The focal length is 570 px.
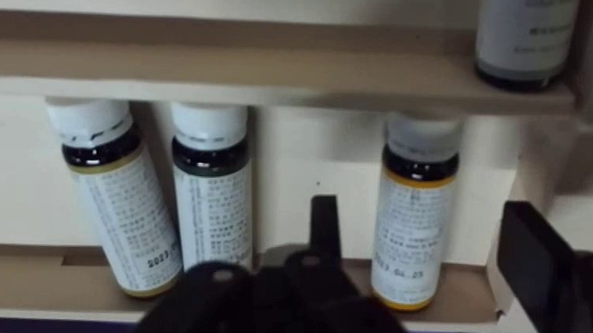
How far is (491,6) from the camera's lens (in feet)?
0.469

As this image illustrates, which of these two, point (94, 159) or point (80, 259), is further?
point (80, 259)

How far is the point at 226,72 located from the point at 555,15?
85mm

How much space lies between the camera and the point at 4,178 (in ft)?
0.654

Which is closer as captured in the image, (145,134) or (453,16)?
(453,16)

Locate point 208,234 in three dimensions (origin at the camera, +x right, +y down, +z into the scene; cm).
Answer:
(-2.8, 2.2, 18.2)

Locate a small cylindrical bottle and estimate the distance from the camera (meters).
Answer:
[411, 240], 0.183 meters

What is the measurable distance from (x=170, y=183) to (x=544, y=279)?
118 millimetres

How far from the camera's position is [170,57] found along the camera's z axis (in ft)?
0.528

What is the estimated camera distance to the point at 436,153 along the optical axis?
165 mm

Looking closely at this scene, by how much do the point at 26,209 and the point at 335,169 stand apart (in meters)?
0.111

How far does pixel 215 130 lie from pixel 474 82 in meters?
0.073

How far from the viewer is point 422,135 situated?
0.533 ft

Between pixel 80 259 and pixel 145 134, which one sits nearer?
pixel 145 134

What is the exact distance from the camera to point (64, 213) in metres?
0.208

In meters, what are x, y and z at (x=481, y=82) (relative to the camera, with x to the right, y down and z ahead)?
(0.051, -0.023, 0.156)

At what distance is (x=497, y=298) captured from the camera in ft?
0.676

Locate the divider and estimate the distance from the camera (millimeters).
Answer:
(128, 60), 160 millimeters

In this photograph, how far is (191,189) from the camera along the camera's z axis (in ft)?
0.567
